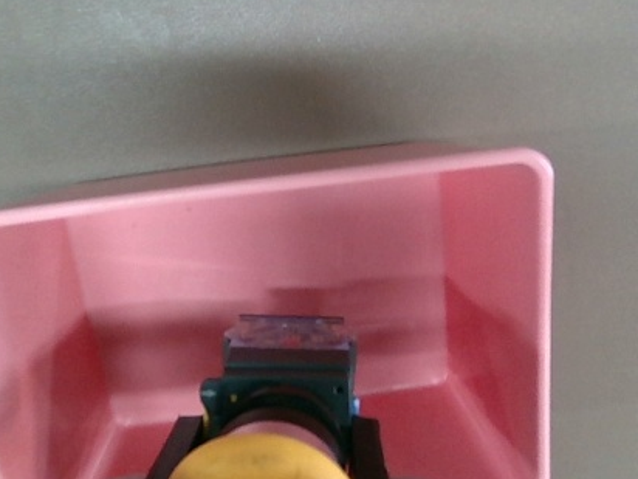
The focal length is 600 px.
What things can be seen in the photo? Pink bin, grey surface, dark gripper with a yellow part
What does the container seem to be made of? Smooth plastic
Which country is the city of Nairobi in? Nairobi is in Kenya.
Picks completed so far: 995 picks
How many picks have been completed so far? 995 picks
How far does the camera sit from the box at (x=285, y=180)? The z-distance from the camera to the box at (x=285, y=180) is 13.7 centimetres.
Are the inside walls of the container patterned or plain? Mostly plain, with shadows
